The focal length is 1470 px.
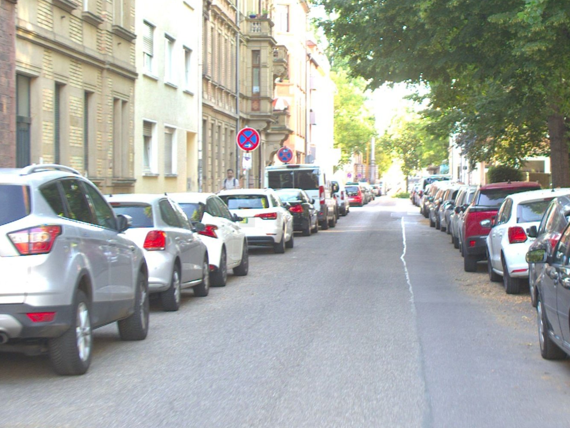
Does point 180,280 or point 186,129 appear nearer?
point 180,280

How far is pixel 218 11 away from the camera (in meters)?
50.7

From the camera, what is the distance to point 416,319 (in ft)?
55.1

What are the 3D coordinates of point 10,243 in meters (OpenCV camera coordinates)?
(-2.07, 0.22, 11.04)

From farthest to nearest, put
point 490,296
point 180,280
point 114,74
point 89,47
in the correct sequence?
point 114,74
point 89,47
point 490,296
point 180,280

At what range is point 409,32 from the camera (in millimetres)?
43523

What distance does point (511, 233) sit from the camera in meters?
21.8

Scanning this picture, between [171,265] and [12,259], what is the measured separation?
657cm

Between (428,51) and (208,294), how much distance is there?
2388 centimetres

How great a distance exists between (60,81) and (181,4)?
14.7 m

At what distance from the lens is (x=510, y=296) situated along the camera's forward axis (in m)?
20.6

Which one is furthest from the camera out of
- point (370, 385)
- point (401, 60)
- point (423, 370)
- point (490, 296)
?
point (401, 60)

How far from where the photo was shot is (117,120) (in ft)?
113

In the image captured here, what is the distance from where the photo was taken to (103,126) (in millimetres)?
33658

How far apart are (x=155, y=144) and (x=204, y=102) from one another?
9.61 metres

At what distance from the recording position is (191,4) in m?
44.9

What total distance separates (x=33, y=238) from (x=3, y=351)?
977mm

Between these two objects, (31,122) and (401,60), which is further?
(401,60)

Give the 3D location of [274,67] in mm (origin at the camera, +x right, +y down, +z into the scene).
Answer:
(-476, -6616, 66973)

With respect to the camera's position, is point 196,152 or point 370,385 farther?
point 196,152

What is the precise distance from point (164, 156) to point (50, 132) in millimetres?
13101

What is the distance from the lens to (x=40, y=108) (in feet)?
93.0

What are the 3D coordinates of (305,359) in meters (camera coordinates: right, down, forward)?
(0.18, 1.26, 12.91)
